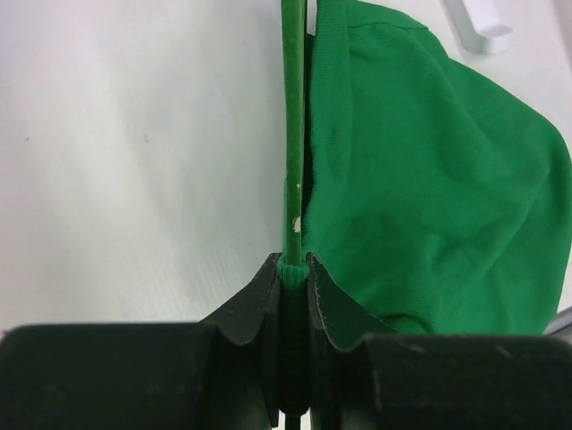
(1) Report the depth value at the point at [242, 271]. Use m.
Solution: 0.287 meters
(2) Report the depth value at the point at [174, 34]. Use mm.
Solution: 292 millimeters
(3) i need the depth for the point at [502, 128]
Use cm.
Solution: 29.3 centimeters
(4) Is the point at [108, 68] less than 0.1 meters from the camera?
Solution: no
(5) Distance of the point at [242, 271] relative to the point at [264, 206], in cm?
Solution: 5.5 centimeters
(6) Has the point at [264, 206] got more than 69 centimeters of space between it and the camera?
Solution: no
